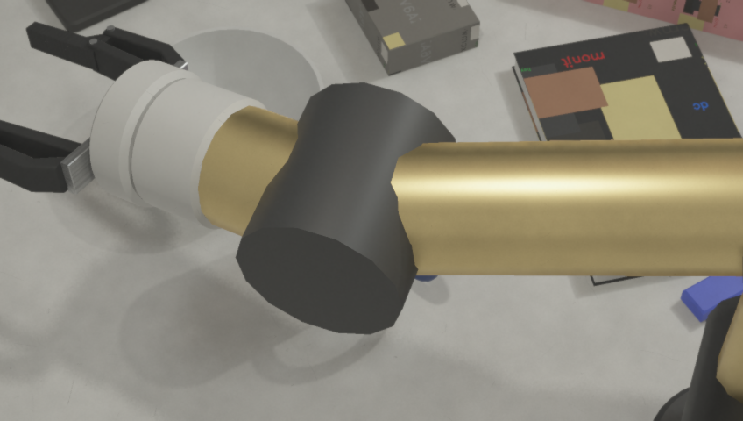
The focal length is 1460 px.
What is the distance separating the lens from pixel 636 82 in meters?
1.081

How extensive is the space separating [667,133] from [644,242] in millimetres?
406

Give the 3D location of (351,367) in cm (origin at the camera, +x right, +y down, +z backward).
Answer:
(-1.3, 10.3, -96.1)

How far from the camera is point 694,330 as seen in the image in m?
0.978

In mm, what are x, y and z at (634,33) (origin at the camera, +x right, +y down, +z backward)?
(200, -134, -1110)

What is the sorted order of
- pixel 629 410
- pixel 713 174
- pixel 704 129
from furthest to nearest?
1. pixel 704 129
2. pixel 629 410
3. pixel 713 174

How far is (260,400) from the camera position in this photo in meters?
0.946

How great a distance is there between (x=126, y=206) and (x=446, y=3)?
287mm

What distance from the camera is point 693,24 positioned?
113.1 cm

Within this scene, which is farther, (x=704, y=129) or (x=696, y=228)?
(x=704, y=129)

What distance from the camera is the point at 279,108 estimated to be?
1.075 m

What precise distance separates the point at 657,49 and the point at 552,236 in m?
0.468

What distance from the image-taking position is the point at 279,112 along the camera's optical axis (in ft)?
3.526

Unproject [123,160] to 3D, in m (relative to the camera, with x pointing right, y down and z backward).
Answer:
(-0.126, -0.025, -0.744)

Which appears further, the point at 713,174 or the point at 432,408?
the point at 432,408

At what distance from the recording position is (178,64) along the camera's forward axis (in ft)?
2.642

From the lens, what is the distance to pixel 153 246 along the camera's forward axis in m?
1.016

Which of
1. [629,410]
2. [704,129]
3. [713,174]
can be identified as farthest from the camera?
[704,129]

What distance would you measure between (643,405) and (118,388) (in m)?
0.341

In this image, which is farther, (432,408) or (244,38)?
(244,38)

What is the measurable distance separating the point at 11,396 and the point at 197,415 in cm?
12.2

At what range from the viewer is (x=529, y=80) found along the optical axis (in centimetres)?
108.2

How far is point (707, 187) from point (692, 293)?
0.336 m
